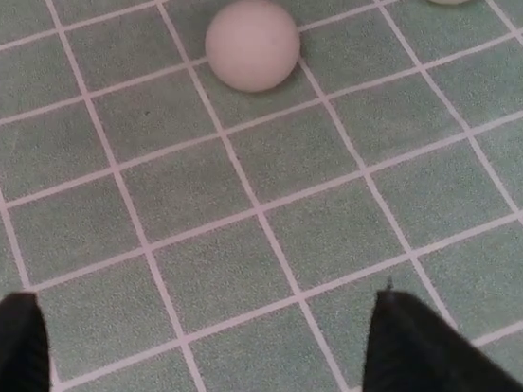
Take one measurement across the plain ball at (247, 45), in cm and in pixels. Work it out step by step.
Physical size ~ 3.9 cm
Edge pixels: (206, 45), (299, 45)
Apparent size = 299 - 206 = 93 px
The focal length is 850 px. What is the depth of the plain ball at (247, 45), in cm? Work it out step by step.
Depth = focal length * physical size / apparent size = 850 * 3.9 / 93 = 35.6 cm
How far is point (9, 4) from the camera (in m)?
0.398
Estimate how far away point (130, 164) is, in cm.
35.4
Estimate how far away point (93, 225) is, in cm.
34.0
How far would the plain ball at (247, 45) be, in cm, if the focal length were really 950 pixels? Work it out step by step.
Depth = focal length * physical size / apparent size = 950 * 3.9 / 93 = 39.8 cm
